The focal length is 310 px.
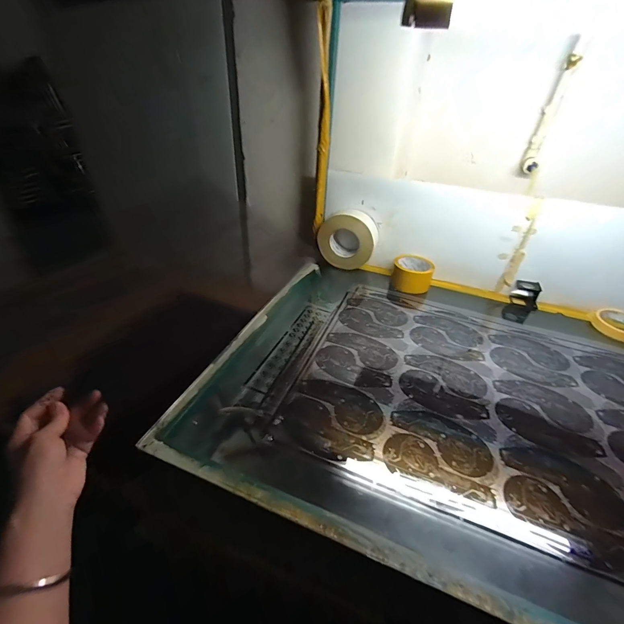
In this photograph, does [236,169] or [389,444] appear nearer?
[389,444]

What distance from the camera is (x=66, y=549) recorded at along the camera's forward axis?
0.993ft

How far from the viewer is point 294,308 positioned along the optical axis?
0.923 metres

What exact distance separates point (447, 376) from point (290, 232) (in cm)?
59.1

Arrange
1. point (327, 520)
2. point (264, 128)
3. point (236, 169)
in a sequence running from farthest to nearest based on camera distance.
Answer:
point (236, 169)
point (264, 128)
point (327, 520)

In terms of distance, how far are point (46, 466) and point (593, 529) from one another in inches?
23.41

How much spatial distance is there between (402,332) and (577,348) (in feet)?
1.143

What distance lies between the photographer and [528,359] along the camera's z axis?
0.582m

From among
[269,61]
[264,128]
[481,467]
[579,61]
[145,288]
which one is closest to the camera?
[481,467]

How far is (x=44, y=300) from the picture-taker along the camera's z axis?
1.121 m

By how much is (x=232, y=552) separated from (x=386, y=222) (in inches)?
29.08

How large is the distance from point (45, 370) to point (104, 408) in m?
0.343

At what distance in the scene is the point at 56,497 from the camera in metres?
0.316

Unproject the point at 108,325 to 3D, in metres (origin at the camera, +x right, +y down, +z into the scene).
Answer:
(-0.826, 0.055, 1.275)

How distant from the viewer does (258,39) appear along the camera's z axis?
74.2 cm

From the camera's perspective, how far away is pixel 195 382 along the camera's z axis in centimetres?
49.8

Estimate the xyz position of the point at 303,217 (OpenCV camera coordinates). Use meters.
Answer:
(-0.025, -0.269, 0.898)

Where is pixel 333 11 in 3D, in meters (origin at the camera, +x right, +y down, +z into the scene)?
(0.041, -0.566, 0.592)

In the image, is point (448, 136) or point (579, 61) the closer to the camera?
point (579, 61)

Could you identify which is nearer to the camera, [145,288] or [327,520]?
[327,520]

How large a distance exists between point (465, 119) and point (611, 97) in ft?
0.938

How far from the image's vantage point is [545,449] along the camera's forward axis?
0.433 metres

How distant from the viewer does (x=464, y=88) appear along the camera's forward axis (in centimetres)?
75.3
